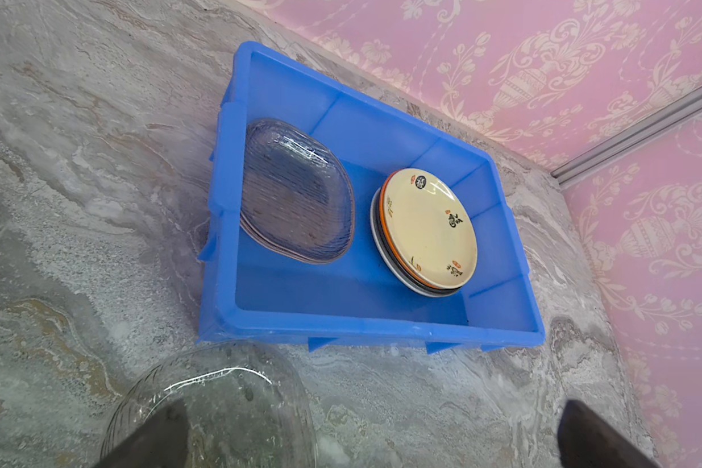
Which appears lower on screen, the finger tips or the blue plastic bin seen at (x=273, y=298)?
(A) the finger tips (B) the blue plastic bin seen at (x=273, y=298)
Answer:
(A)
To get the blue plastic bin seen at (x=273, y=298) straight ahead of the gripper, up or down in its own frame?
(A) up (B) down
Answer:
(B)
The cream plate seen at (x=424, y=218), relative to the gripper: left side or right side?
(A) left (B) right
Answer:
(B)
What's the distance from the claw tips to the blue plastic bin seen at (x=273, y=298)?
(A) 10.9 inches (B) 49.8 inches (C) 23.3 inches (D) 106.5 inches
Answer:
(A)
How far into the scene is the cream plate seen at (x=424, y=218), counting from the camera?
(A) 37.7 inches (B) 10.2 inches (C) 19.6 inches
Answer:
(C)
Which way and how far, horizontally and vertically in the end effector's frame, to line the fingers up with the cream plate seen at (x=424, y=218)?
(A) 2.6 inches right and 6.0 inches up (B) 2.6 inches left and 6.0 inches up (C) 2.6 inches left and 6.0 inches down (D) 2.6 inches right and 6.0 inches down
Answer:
(D)
